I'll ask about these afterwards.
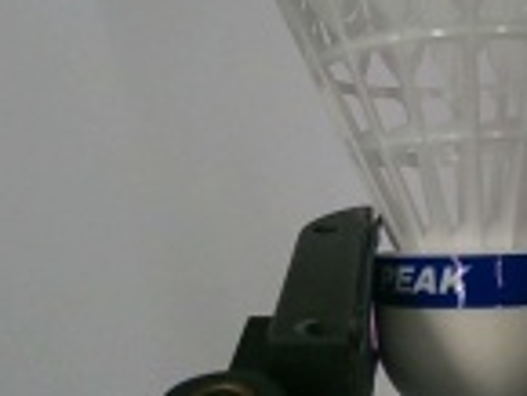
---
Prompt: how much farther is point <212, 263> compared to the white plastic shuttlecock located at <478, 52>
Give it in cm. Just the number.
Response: 17.1

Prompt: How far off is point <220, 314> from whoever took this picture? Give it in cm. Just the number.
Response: 24.4

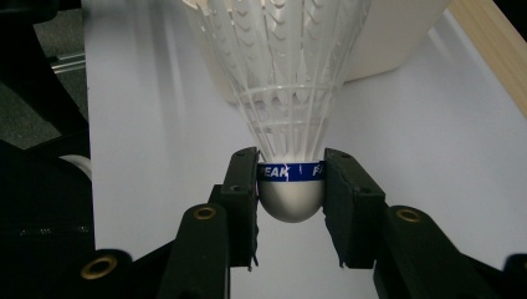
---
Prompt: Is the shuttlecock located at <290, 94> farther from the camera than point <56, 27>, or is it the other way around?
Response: point <56, 27>

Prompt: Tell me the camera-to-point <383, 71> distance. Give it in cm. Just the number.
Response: 33.2

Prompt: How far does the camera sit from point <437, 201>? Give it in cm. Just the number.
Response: 28.6

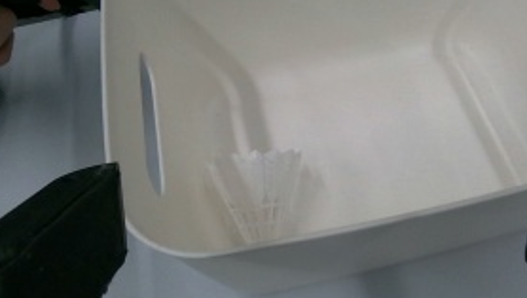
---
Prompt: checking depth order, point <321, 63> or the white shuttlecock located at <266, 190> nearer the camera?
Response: white shuttlecock located at <266, 190>

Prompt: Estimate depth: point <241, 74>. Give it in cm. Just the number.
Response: 33.0

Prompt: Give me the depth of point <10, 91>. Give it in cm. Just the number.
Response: 36.0

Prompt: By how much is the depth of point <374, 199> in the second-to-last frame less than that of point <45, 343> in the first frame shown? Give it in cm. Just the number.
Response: 18.5

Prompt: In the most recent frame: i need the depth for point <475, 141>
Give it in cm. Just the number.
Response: 29.5

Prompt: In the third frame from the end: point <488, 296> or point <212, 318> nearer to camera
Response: point <488, 296>

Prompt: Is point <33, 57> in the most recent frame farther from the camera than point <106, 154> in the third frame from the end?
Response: yes

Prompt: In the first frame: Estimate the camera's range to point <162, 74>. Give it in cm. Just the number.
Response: 28.1

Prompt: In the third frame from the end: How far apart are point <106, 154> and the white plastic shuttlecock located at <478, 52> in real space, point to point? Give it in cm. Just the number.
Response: 20.8

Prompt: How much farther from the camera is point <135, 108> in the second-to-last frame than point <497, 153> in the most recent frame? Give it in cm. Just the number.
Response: 4.7

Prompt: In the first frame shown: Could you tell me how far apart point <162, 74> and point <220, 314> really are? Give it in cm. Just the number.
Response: 8.8

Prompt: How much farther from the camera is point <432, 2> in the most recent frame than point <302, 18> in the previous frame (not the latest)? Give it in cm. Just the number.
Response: 23.4

